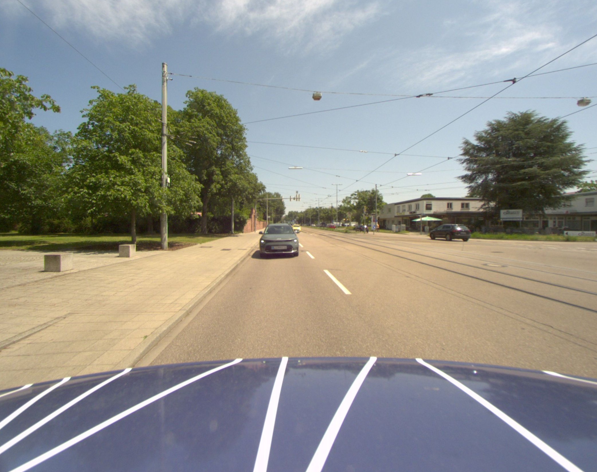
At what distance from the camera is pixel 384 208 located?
74037 millimetres

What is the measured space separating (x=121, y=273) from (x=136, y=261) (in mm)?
2692

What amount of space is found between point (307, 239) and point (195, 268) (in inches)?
588

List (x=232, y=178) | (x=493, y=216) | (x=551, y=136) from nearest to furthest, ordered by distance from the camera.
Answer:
(x=232, y=178) → (x=551, y=136) → (x=493, y=216)

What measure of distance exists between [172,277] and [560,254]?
60.0ft

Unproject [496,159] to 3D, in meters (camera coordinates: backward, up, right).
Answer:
(-38.76, 11.09, 28.17)

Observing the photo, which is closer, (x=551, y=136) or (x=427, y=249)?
(x=427, y=249)

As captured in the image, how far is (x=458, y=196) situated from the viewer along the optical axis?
177 ft

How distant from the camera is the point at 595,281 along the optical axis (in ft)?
26.2

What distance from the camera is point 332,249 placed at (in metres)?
15.6

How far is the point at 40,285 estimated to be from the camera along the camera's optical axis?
6.12 m

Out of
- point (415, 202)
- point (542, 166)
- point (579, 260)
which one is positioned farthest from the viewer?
point (415, 202)

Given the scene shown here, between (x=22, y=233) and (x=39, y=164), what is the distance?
1701cm

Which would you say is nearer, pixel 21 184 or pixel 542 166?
pixel 21 184

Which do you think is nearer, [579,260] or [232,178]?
[579,260]

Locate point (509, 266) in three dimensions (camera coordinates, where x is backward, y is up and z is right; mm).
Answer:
(-10447, -1145, 7982)

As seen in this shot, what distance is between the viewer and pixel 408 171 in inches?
1246

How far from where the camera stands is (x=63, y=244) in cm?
1622

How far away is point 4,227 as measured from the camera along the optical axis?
3039 centimetres

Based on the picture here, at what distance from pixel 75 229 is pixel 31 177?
18252 mm

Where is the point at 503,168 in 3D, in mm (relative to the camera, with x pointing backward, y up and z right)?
(-38018, 9524, 28651)

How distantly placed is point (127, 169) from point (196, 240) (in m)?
8.06

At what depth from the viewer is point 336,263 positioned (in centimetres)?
1018
